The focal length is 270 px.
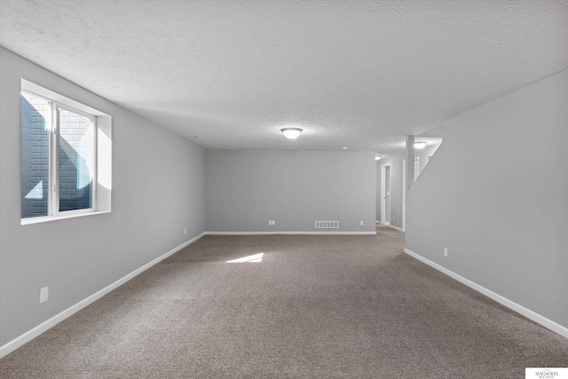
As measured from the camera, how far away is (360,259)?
16.4ft

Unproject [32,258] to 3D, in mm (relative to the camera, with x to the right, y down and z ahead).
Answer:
(-2149, 591, 2324)

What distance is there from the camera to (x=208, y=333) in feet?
7.85

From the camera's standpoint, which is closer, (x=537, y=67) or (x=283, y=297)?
(x=537, y=67)

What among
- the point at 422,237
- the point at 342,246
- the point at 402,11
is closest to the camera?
the point at 402,11

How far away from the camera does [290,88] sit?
2926mm

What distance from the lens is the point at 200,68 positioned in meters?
2.46

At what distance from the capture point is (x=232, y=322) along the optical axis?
259 cm

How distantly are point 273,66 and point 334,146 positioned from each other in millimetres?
4845

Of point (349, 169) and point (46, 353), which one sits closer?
point (46, 353)

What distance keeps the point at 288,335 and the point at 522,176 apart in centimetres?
288

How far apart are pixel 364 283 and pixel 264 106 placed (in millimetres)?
2722

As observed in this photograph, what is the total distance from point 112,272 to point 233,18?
330 cm

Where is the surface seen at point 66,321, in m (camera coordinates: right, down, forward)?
(-2.07, 1.26, 2.59)

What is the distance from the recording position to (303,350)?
2.14 m

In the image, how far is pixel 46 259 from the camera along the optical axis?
8.09 feet

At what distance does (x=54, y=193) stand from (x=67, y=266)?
0.75 meters

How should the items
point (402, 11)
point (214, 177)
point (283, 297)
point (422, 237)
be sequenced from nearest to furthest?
point (402, 11) → point (283, 297) → point (422, 237) → point (214, 177)

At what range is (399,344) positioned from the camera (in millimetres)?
2215

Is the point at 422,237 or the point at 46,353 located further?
the point at 422,237

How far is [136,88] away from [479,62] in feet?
10.8

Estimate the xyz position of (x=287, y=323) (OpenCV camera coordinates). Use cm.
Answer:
(4, 127, 257)

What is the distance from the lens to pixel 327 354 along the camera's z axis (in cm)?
208
